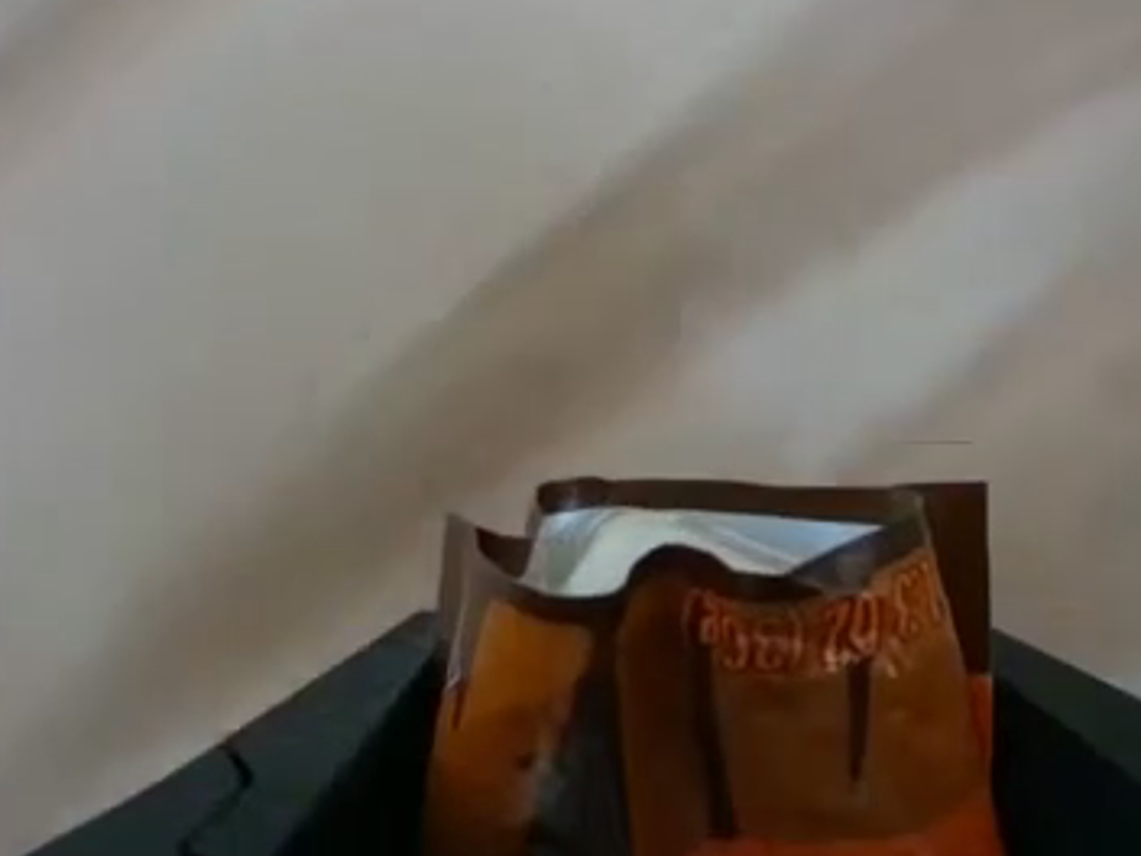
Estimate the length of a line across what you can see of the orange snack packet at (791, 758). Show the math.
True span: about 4.4 cm
Edges: (429, 758), (990, 758)
Span in the image = 990 - 429 = 561 px
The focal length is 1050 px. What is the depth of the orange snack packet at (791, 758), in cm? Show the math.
Distance = focal length * true span / span in the image = 1050 * 4.4 / 561 = 8.2 cm
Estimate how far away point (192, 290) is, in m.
0.12
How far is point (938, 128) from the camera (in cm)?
12.3
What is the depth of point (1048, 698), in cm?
8.2
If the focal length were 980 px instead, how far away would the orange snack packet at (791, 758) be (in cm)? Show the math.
Distance = focal length * true span / span in the image = 980 * 4.4 / 561 = 7.7 cm
